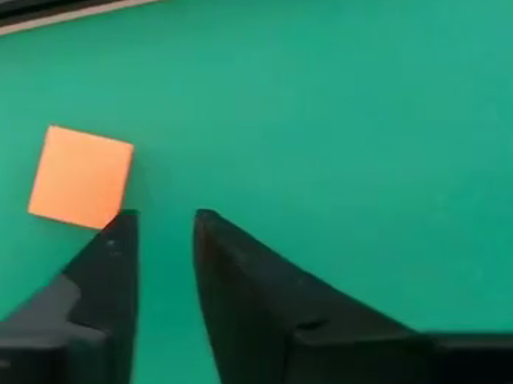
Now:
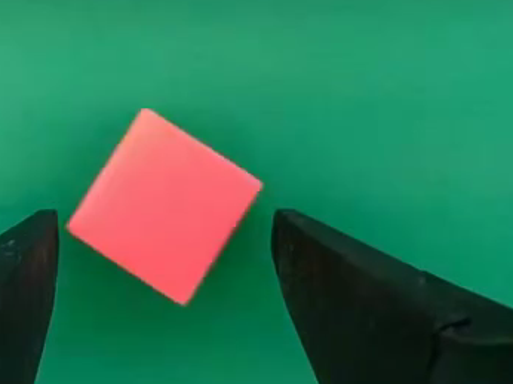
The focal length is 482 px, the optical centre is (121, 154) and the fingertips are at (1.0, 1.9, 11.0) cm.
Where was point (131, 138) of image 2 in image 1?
[47, 145]
